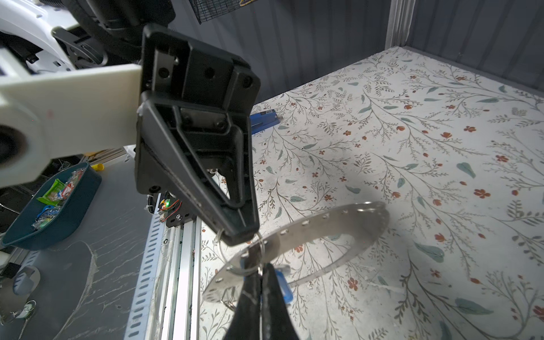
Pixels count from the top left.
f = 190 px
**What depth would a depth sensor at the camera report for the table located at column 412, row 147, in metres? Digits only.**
0.372

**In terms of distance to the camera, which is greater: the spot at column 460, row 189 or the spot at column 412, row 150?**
spot at column 412, row 150

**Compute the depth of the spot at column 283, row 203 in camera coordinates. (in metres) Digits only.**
0.379

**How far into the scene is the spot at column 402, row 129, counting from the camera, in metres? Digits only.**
0.407

